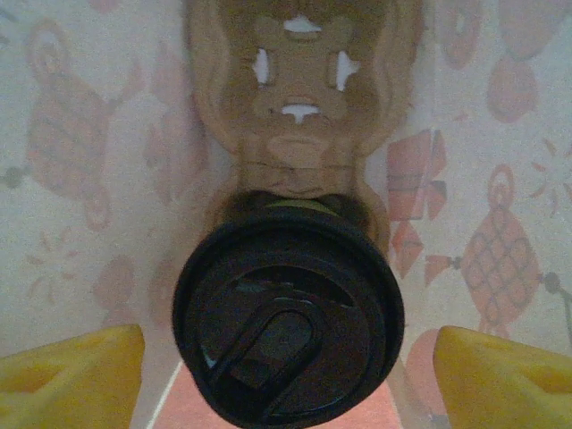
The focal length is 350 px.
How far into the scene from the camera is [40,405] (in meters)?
0.057

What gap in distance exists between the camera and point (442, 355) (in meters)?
0.090

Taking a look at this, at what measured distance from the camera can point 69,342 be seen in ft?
0.258

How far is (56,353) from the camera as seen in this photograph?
0.241 ft

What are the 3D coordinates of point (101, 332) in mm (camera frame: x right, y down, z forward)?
(-46, 30, 85)

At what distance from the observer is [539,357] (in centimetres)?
7.3

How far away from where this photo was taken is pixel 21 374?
0.070 meters

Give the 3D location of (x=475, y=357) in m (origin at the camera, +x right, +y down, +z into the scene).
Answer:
(0.040, 0.032, 0.075)

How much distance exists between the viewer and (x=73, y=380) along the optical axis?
0.064 m

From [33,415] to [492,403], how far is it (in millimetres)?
82

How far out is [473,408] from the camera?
7.6 cm

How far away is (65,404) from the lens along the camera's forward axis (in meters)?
0.062

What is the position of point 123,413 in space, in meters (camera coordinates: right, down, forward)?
(-0.040, 0.048, 0.083)
